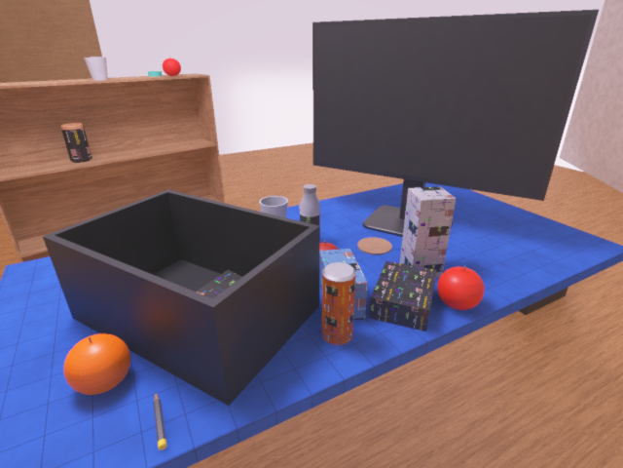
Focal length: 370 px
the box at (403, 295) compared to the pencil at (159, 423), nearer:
The pencil.
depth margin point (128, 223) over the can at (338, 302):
6.1 inches.
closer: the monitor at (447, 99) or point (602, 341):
The monitor at (447, 99).
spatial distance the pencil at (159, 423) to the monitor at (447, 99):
33.5 inches.
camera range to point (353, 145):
40.6 inches.
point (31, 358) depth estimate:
23.7 inches.
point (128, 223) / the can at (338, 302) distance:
17.7 inches.
